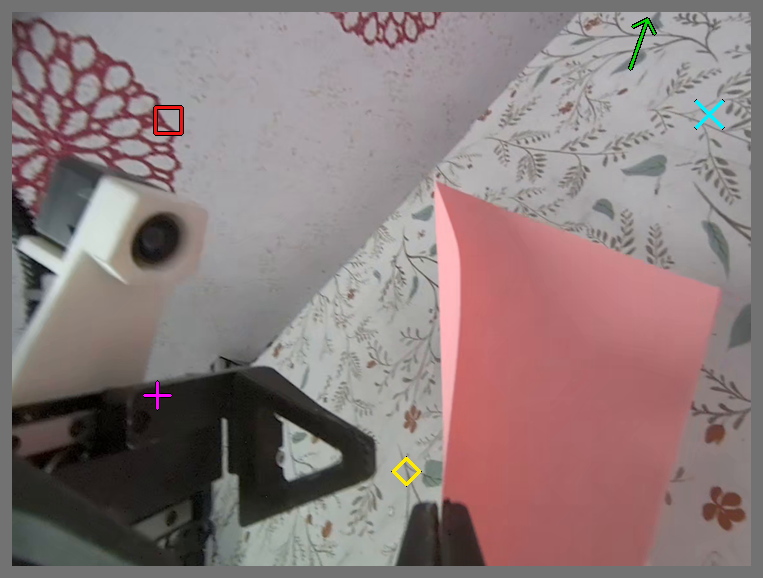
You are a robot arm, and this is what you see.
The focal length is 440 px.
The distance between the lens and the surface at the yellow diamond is thirty-two centimetres.
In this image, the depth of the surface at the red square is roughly forty-eight centimetres.
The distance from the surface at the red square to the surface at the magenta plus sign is thirty-eight centimetres.
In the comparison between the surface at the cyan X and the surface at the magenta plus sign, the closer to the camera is the surface at the magenta plus sign.
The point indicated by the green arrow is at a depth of thirty-five centimetres.
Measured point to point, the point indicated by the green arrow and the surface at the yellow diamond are forty-one centimetres apart.
